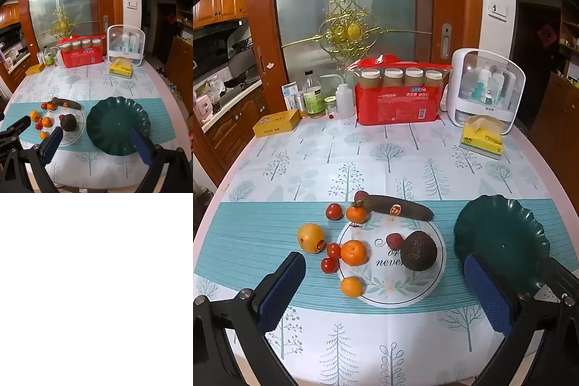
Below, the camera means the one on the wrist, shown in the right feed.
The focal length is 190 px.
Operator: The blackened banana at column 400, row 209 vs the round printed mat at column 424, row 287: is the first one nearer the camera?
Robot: No.
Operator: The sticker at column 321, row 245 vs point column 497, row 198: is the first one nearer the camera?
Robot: Yes.
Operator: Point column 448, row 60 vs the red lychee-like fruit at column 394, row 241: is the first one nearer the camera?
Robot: No.
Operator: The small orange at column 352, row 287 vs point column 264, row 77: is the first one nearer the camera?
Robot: Yes.
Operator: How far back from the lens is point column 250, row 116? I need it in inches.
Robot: 54.0 inches.
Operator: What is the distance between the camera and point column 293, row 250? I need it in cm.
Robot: 32.6 centimetres.
